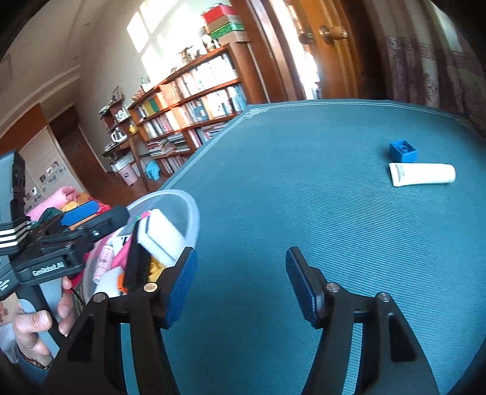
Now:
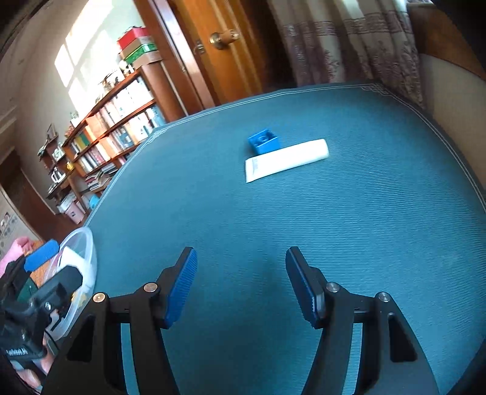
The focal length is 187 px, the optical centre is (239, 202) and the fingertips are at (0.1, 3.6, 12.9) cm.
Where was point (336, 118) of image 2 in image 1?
[449, 145]
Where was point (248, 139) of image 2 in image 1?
[390, 145]
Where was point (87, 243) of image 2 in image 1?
[190, 210]
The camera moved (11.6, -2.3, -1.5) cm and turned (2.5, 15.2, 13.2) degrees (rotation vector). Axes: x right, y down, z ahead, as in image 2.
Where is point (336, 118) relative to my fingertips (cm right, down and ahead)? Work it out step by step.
Match in image 1: (449, 145)
Lens distortion: too large to triangulate
Depth: about 25.6 cm
Right of the camera: about 15.9 cm
Down from the camera: about -14.0 cm
Offset = (right, down, depth) - fingertips = (15.9, -14.0, 25.6) - (0.1, 3.6, 12.9) = (15.8, -17.6, 12.7) cm
Between the fingers? no
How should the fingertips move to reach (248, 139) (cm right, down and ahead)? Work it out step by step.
Match in image 1: (390, 145)
Lens distortion: too large to triangulate
Depth: about 24.2 cm
Right of the camera: about 1.2 cm
Down from the camera: about -8.5 cm
Offset = (right, down, depth) - fingertips = (1.2, -8.5, 24.2) - (0.1, 3.6, 12.9) = (1.1, -12.1, 11.3) cm
Between the fingers? no
